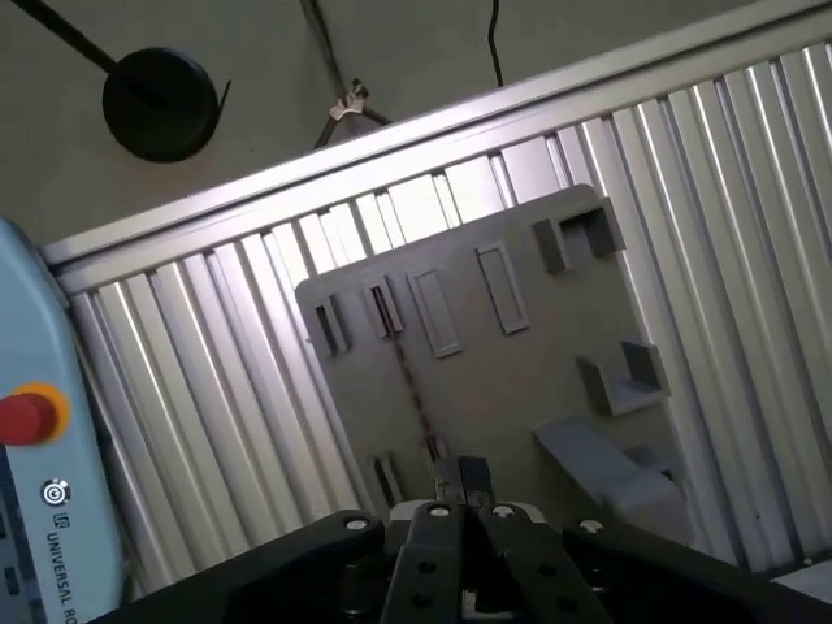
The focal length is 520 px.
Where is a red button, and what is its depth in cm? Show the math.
Pixel: (27, 415)
Opposite edges: (28, 394), (28, 445)
Apparent span = 445 − 394 = 51 px
Real span ≈ 2.8 cm
Distance = focal length × real span ÷ apparent span = 520 × 2.8 ÷ 51 = 28.5 cm
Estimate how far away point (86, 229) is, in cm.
113.5
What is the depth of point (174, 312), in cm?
33.5
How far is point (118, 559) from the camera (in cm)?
31.6
